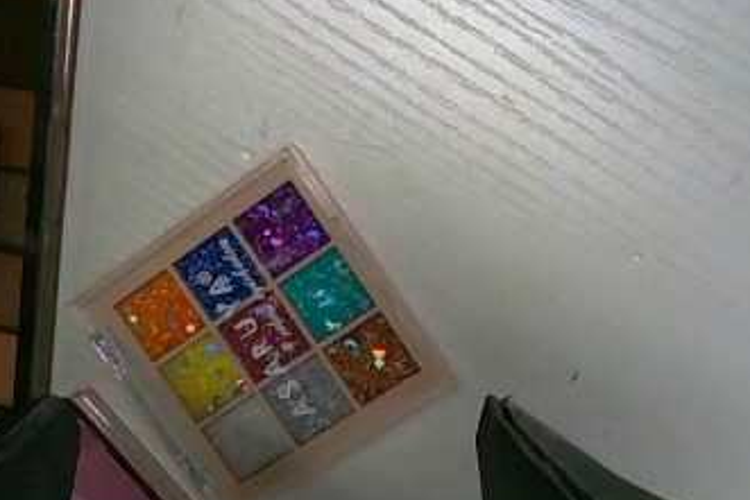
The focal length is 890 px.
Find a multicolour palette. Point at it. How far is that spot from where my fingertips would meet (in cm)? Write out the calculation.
Where the fingertips would meet: pixel (275, 419), depth ≈ 14.9 cm
Multicolour palette: pixel (270, 342), depth ≈ 22.0 cm
Ahead = object depth - fingertip depth = 22.0 - 14.9 = 7.1 cm
Right of the fingertips ≈ -0.4 cm
Down from the fingertips ≈ -1.1 cm
Total distance = √(ahead² + right² + down²) = √(7.1² + (-0.4)² + (-1.1)²) = 7.2 cm
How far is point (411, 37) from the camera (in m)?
0.21
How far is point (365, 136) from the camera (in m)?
0.21
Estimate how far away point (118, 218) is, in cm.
22.6
